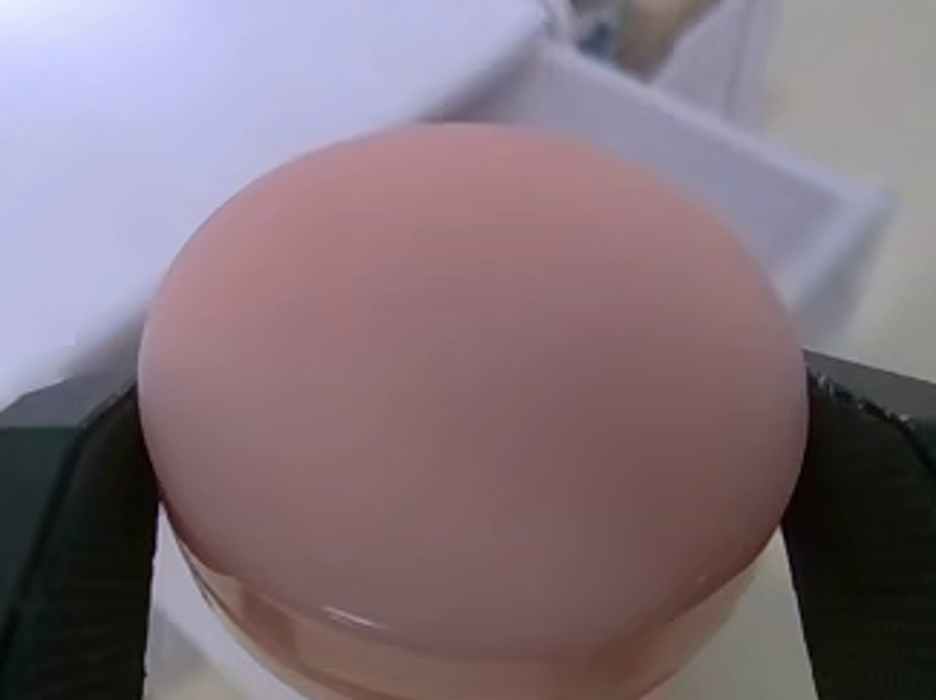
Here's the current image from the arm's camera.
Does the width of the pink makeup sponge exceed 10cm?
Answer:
no
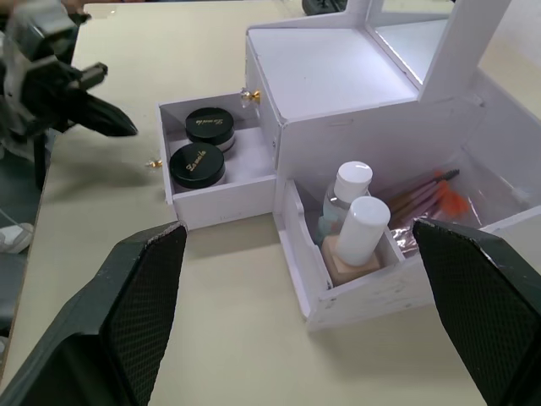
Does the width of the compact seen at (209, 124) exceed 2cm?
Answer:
yes
